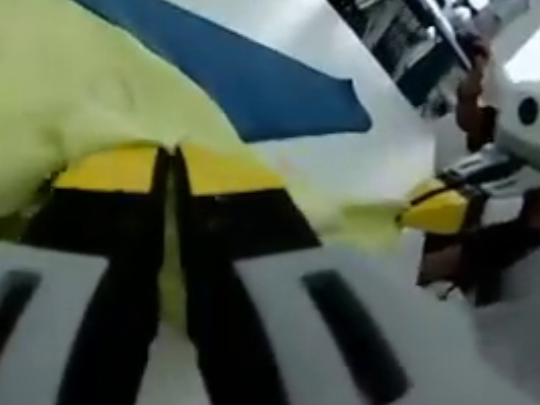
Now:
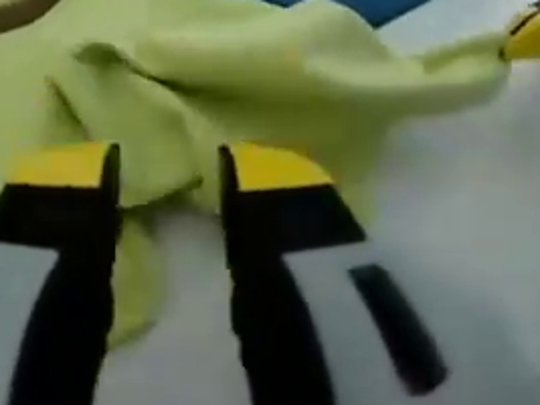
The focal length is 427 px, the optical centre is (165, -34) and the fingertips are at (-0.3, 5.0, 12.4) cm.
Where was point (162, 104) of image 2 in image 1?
[69, 132]
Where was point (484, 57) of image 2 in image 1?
[385, 218]
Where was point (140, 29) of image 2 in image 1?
[69, 51]
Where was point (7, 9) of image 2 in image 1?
out of view
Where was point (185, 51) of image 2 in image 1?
[103, 90]
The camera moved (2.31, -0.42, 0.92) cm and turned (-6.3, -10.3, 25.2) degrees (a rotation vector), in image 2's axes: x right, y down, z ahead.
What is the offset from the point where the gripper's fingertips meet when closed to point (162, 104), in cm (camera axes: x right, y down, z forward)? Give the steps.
Same point in image 1: (69, 132)
Lens distortion: large, but it has little effect on this depth
With the camera's turn undone = (69, 132) rotated by (6.3, 10.3, -25.2) degrees = (213, 87)
Shift in x = 213 − 162 = 51 px
Pixels from centre = 213 − 165 = 48 px
Depth = (focal length × move right − pixels from centre × move ahead) ÷ shift = (427 × 2.31 − 48 × 0.92) ÷ 51 = (986.37 − 44.16) ÷ 51 = 942.21 ÷ 51 = 18.5 cm
Right of the camera ≈ -0.1 cm
Down from the camera ≈ 6.2 cm
From the fingertips = (right, down, depth) − fingertips = (-0.1, 6.2, 18.5) − (-0.3, 5.0, 12.4) = (0.2, 1.2, 6.1) cm
If I closed now, would that point be between the fingertips? no
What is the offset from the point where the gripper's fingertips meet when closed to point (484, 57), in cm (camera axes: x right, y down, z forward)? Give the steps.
Same point in image 1: (385, 218)
Lens distortion: too large to triangulate
Depth ≈ 20.9 cm
Right of the camera ≈ 20.1 cm
Down from the camera ≈ 5.7 cm
From the fingertips = (right, down, depth) − fingertips = (20.1, 5.7, 20.9) − (-0.3, 5.0, 12.4) = (20.4, 0.7, 8.5) cm
If I closed now, would that point be between the fingertips? no
